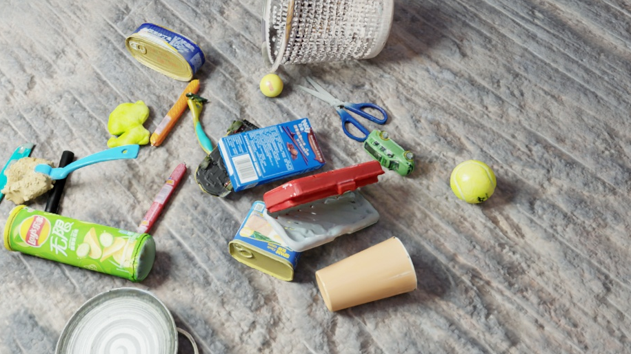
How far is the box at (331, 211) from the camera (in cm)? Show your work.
Edge pixels: (263, 216), (384, 172)
Physical size across the line of sight ≈ 18.4 cm
Apparent size = √((384 - 263)² + (216 - 172)²) = 129 px
Focal length ≈ 630 px
Depth = focal length · physical size / apparent size = 630 · 18.4 / 129 = 89.9 cm
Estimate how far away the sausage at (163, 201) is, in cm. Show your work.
Edge pixels: (183, 163), (140, 232)
Physical size across the line of sight ≈ 12.9 cm
Apparent size = √((183 - 140)² + (232 - 163)²) = 81 px
Depth = focal length · physical size / apparent size = 630 · 12.9 / 81 = 100.3 cm
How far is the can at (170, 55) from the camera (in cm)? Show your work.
Edge pixels: (130, 35), (200, 68)
Physical size across the line of sight ≈ 14.1 cm
Apparent size = √((200 - 130)² + (68 - 35)²) = 77 px
Depth = focal length · physical size / apparent size = 630 · 14.1 / 77 = 115.4 cm
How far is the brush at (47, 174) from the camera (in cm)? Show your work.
Edge pixels: (5, 197), (136, 144)
Physical size across the line of sight ≈ 21.9 cm
Apparent size = √((136 - 5)² + (197 - 144)²) = 141 px
Depth = focal length · physical size / apparent size = 630 · 21.9 / 141 = 97.9 cm
